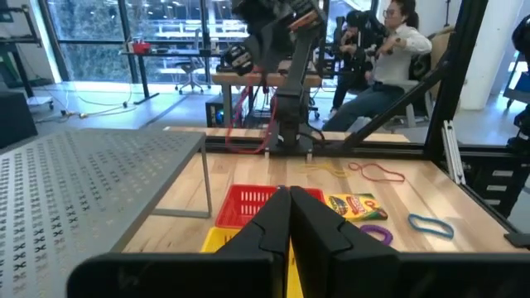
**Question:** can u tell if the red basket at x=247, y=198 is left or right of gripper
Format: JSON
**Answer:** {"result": "left"}

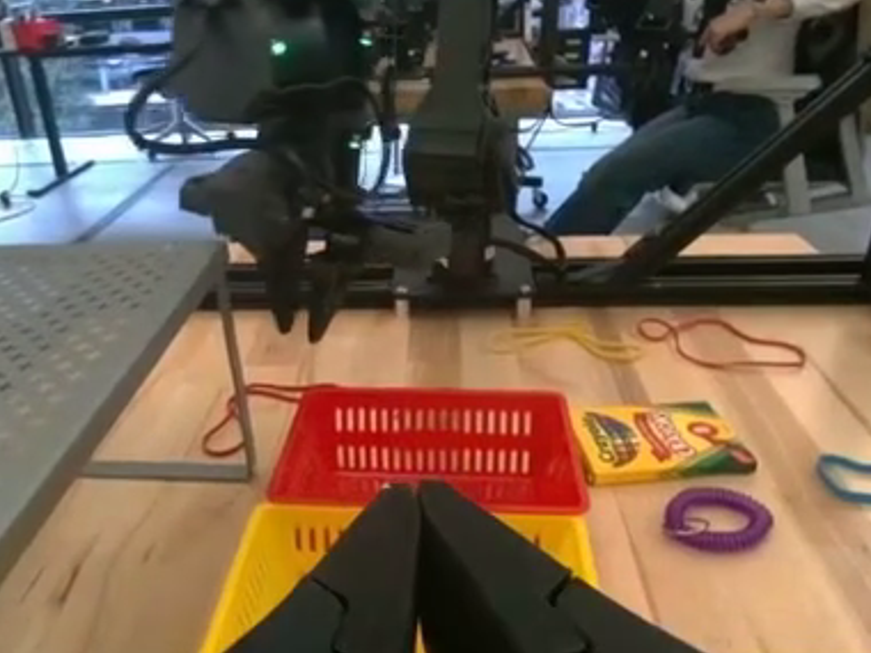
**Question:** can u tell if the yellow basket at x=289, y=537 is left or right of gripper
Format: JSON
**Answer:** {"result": "left"}

